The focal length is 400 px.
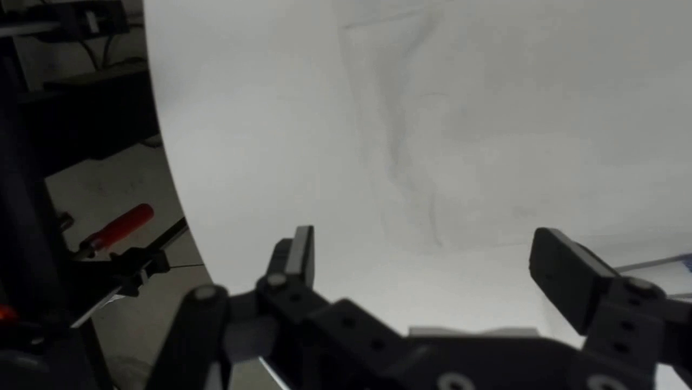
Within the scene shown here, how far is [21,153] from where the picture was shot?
0.267 metres

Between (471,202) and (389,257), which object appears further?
(389,257)

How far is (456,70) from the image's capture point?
0.228 m

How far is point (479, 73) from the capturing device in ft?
0.743

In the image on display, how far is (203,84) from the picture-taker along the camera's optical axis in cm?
26.5

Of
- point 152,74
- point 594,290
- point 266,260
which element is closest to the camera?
point 594,290

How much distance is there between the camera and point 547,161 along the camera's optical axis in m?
0.238

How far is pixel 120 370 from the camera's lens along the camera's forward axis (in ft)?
5.950

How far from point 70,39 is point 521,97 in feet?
0.975

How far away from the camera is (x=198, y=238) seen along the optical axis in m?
0.326

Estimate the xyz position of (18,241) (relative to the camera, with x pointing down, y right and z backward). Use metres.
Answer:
(0.033, -0.242, -0.291)

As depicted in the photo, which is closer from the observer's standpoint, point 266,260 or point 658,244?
point 658,244

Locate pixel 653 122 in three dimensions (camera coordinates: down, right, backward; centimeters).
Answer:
(-4.0, 16.6, -21.6)

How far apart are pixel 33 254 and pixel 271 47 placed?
236mm

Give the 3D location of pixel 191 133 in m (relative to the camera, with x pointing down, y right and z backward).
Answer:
(-0.045, -0.112, -0.284)

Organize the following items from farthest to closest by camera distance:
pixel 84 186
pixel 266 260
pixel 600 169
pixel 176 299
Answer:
pixel 176 299 → pixel 84 186 → pixel 266 260 → pixel 600 169

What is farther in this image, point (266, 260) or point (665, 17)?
point (266, 260)

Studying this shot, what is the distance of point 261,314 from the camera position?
0.363ft

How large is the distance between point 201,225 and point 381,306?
6.24 inches

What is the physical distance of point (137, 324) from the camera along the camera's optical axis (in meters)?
1.658

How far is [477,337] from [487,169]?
0.170 meters

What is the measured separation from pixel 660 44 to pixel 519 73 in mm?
66

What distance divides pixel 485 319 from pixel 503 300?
0.071 ft
